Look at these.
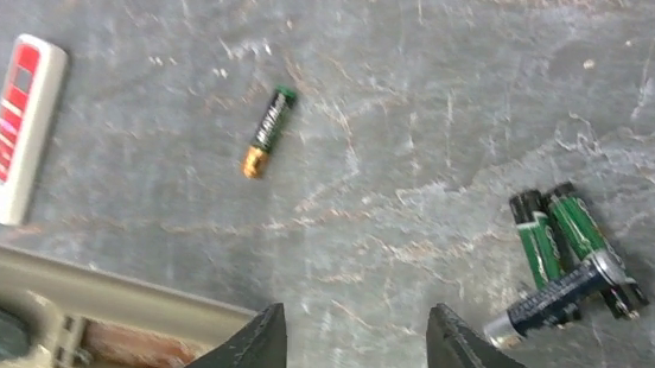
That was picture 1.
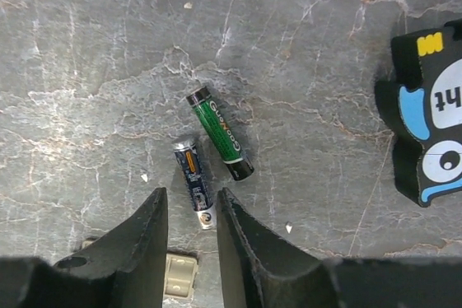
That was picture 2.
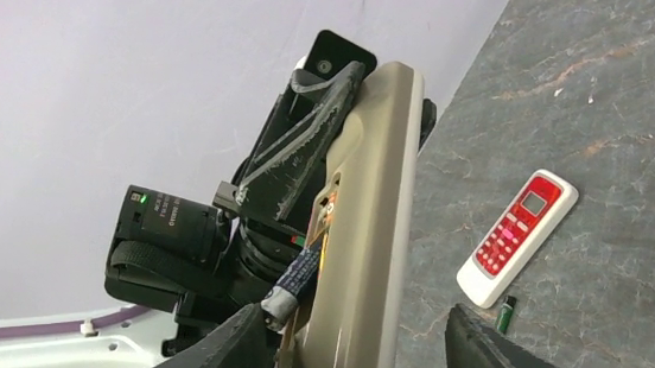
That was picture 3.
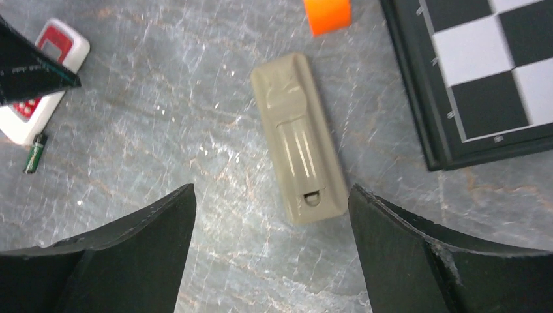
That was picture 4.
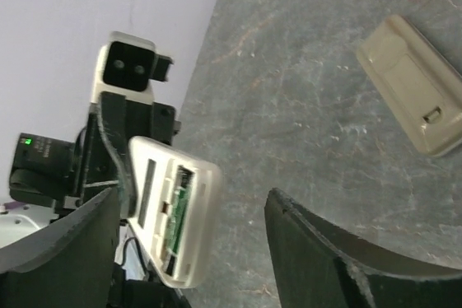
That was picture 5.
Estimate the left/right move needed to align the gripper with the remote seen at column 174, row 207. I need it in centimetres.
0.8 cm left
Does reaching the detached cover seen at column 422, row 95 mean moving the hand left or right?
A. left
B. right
B.
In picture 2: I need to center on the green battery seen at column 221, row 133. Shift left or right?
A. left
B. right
B.
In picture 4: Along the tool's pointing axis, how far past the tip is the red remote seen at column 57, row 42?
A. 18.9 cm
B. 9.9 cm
A.
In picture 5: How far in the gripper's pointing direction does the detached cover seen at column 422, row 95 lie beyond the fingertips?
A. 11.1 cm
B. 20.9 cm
A.
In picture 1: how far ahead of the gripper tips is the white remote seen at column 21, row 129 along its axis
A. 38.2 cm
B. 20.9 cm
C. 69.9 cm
B.
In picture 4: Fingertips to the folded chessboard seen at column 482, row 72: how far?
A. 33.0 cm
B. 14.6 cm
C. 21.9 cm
B.
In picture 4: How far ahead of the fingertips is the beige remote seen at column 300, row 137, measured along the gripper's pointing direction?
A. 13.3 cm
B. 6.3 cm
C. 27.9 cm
B.
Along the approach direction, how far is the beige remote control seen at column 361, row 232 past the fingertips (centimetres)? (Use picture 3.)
1.3 cm
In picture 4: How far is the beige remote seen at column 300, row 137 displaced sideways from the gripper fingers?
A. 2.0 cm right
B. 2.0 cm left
A.
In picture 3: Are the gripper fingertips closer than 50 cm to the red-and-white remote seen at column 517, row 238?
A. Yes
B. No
A.
